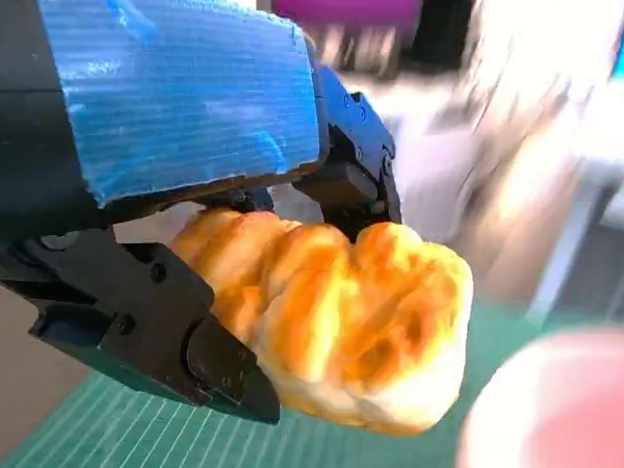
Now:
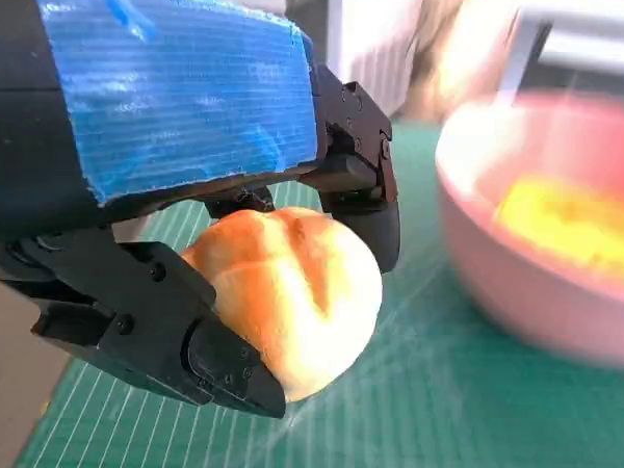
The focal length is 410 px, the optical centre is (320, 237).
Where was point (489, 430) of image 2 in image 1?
out of view
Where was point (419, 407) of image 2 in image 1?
out of view
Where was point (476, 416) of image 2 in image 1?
out of view
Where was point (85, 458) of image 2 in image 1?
out of view
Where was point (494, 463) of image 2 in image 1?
out of view
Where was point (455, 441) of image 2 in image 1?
out of view
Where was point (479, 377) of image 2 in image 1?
out of view
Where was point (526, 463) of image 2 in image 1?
out of view
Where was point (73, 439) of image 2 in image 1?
out of view
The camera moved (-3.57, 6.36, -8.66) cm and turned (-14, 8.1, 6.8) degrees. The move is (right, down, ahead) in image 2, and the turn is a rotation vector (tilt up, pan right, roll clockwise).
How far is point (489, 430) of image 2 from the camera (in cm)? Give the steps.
Same point in image 1: out of view, so can't triangulate
Depth ≈ 21.0 cm
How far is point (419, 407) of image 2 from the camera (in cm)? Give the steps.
Same point in image 1: out of view, so can't triangulate
Depth ≈ 21.8 cm
